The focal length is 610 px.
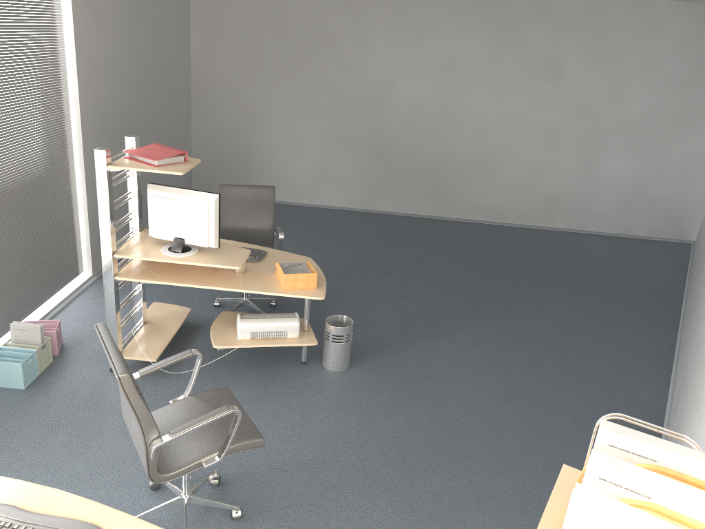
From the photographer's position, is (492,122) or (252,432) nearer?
(252,432)

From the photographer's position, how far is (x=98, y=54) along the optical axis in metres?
5.33

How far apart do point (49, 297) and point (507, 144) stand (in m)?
5.77

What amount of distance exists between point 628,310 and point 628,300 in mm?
265

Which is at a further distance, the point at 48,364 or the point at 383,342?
the point at 383,342

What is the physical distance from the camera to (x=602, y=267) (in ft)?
23.5

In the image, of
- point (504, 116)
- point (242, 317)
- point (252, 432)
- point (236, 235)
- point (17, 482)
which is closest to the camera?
point (17, 482)

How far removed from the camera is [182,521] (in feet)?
10.1

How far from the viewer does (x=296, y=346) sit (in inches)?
190

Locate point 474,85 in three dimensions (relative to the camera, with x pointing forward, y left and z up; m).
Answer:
(7.82, -1.56, 2.30)

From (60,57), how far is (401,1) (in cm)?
426

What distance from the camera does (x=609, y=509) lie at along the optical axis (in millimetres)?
1039

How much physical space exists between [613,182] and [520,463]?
559cm

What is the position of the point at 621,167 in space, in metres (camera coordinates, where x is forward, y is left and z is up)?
(8.10, -3.57, 1.29)

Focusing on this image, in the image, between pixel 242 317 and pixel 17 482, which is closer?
pixel 17 482

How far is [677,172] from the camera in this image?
8.09 meters

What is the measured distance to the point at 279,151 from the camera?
826cm

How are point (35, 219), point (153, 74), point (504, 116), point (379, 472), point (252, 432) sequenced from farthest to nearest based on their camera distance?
point (504, 116), point (153, 74), point (35, 219), point (379, 472), point (252, 432)

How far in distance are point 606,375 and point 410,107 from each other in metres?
4.46

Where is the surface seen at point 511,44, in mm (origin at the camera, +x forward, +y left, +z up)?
(7625, -1982, 2747)

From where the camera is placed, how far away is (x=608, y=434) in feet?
4.12

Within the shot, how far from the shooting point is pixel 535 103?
786 cm

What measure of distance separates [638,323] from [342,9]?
501 cm
